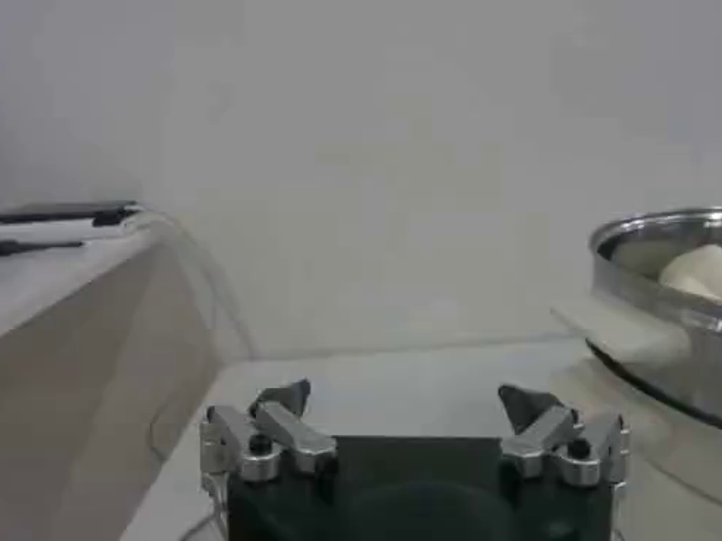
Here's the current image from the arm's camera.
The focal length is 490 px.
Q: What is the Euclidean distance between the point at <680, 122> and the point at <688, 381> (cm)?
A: 44.9 centimeters
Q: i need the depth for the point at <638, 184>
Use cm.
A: 60.0 centimeters
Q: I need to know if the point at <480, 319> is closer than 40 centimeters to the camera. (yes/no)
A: no
